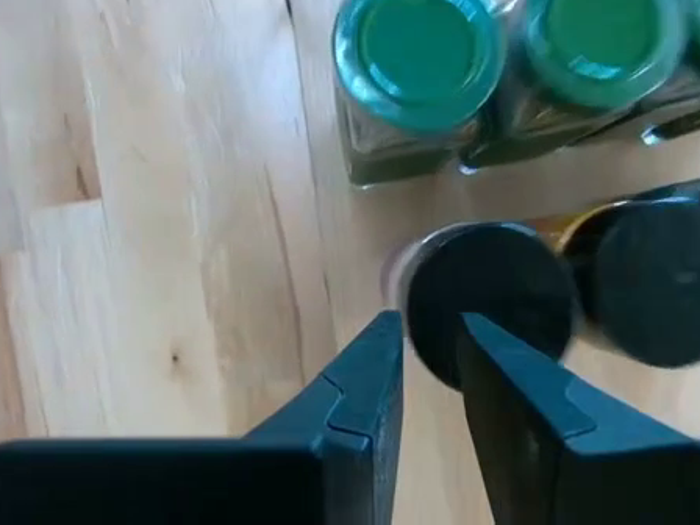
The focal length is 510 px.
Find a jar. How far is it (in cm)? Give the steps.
Position in the image: (416, 38)
Edge pixels: (336, 80), (502, 66)
Size in pixels = sqrt((502 - 336)^2 + (80 - 66)^2) = 167 px
Real size ≈ 4.3 cm
Depth = focal length * real size / size in pixels = 510 * 4.3 / 167 = 13.1 cm
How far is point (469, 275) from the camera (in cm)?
12.5
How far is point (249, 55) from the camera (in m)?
0.275
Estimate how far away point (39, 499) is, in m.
0.036
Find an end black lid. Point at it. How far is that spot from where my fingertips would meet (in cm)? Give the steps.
Where the fingertips would meet: pixel (435, 333), depth ≈ 10.9 cm
End black lid: pixel (666, 264), depth ≈ 12.9 cm
Ahead = object depth - fingertip depth = 12.9 - 10.9 = 2.0 cm
Right of the fingertips ≈ 6.1 cm
Down from the fingertips ≈ -1.4 cm
Total distance = sqrt(ahead^2 + right^2 + down^2) = sqrt(2.0^2 + 6.1^2 + (-1.4)^2) = 6.6 cm
